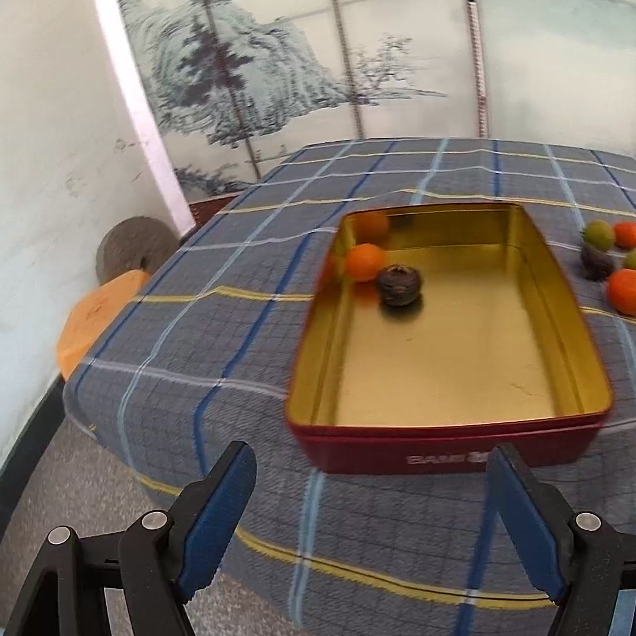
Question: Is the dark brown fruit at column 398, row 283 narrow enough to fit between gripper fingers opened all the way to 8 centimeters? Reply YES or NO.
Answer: YES.

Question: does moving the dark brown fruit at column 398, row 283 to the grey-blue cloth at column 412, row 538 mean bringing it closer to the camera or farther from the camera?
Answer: Closer.

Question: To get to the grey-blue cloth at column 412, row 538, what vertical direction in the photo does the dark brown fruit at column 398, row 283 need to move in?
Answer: Down.

